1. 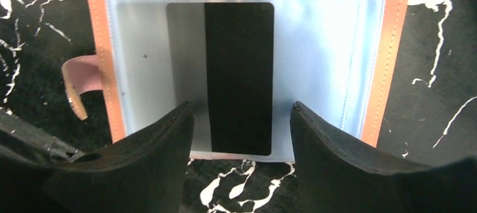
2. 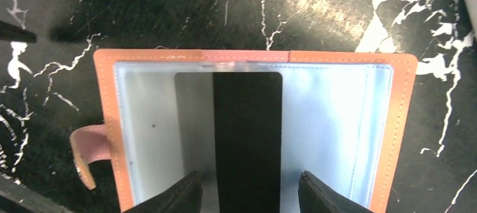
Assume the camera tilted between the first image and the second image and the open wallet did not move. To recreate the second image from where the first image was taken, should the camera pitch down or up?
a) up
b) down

a)

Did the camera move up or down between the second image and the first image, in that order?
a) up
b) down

b)

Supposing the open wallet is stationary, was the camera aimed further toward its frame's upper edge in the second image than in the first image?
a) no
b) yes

b)

